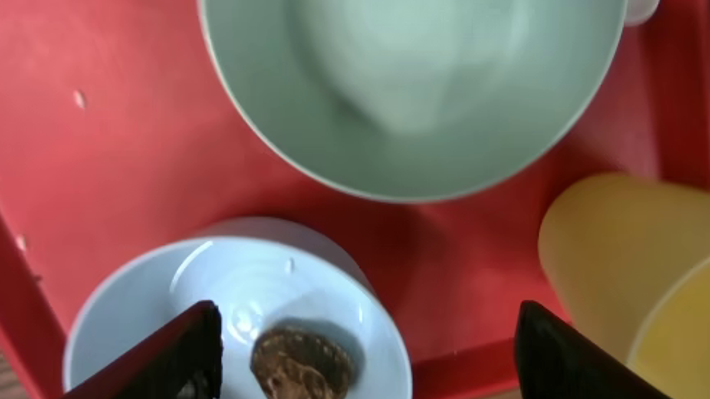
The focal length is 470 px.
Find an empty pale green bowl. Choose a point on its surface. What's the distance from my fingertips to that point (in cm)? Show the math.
Where the fingertips would meet: pixel (367, 325), depth ≈ 9.5 cm
Empty pale green bowl: pixel (413, 38), depth ≈ 17.5 cm
Ahead = object depth - fingertip depth = 17.5 - 9.5 = 8.0 cm
Right of the fingertips ≈ 1.6 cm
Down from the fingertips ≈ -8.0 cm
Distance = sqrt(ahead^2 + right^2 + down^2) = sqrt(8.0^2 + 1.6^2 + (-8.0)^2) = 11.4 cm
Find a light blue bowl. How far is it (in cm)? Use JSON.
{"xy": [242, 330], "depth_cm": 19.4}
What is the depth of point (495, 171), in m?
0.14
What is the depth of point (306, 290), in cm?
18.7
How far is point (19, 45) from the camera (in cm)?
17.3
